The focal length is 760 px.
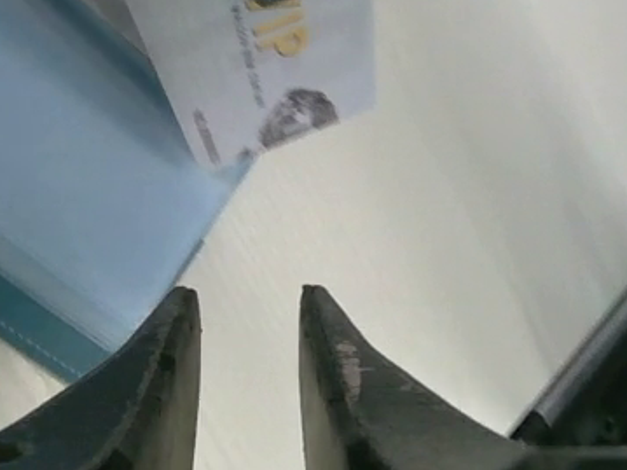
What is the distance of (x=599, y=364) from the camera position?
1.154 ft

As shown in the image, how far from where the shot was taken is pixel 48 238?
0.652 feet

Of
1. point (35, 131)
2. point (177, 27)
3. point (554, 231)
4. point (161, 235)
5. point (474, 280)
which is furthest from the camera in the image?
point (554, 231)

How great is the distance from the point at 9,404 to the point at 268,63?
0.380 feet

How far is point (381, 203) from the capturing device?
28.2 centimetres

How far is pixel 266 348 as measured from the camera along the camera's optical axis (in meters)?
0.25

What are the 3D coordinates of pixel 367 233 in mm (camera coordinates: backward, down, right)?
(-278, -1, 19)

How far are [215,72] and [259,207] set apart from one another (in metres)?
0.08

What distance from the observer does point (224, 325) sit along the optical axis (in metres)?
0.24

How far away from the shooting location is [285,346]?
256 mm

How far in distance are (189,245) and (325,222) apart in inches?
2.36

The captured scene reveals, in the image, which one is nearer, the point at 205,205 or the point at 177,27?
the point at 177,27

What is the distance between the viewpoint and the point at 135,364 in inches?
4.02

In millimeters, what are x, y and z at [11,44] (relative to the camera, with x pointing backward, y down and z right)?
(-192, -50, -80)

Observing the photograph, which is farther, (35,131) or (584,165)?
(584,165)

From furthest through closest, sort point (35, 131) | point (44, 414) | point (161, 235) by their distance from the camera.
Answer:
point (161, 235)
point (35, 131)
point (44, 414)

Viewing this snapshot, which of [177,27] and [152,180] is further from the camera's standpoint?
[152,180]

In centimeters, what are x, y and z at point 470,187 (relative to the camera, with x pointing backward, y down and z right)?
(-30.9, -1.9, 6.3)

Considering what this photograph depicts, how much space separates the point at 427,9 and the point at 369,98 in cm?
10.4

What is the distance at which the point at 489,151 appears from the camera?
1.037ft

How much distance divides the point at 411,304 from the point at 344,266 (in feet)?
0.12

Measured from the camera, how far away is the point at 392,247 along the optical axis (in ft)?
0.93

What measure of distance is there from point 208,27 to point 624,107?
0.27 metres
